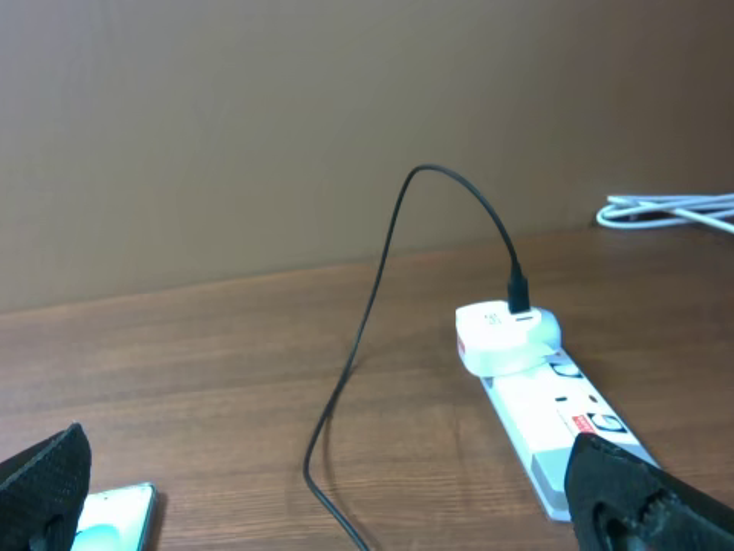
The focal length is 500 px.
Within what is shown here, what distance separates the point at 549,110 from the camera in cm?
57.0

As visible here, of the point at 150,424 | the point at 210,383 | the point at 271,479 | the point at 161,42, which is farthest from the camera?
the point at 161,42

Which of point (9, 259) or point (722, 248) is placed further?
point (9, 259)

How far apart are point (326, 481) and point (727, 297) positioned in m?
0.38

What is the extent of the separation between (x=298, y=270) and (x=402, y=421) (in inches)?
12.34

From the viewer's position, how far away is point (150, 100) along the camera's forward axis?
53.6 cm

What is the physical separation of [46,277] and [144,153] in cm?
22.8

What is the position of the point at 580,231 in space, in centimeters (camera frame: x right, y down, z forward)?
(25.3, -5.2, 61.2)

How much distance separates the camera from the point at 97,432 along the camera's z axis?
0.39 metres

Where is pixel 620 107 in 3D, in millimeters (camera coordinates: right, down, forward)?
(281, -187, 573)

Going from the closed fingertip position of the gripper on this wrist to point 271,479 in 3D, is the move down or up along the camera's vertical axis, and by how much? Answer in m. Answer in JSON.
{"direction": "down", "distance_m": 0.102}

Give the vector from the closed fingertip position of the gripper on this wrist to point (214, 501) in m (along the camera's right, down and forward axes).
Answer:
(-0.092, 0.113, 0.223)

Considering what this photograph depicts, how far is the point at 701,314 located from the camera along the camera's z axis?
1.428 feet

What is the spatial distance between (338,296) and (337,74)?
0.796ft

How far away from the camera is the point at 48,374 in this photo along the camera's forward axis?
485 millimetres

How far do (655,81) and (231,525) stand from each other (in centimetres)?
60.1

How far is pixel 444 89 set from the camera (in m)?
0.55

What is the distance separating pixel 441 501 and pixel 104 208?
0.52 m

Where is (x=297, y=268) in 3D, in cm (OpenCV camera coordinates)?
(-9.1, -0.9, 63.6)

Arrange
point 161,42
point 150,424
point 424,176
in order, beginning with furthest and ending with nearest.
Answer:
point 424,176 > point 161,42 > point 150,424

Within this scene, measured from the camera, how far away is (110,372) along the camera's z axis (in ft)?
1.55

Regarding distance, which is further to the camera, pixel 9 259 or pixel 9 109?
pixel 9 259

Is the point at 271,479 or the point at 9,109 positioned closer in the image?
the point at 271,479

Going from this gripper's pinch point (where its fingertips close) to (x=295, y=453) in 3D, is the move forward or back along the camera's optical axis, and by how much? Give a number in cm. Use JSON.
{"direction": "forward", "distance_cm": 25.2}

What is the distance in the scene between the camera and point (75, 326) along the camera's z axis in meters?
0.57

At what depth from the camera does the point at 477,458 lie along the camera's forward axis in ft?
1.07

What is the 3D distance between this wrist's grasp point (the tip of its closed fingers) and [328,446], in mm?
272
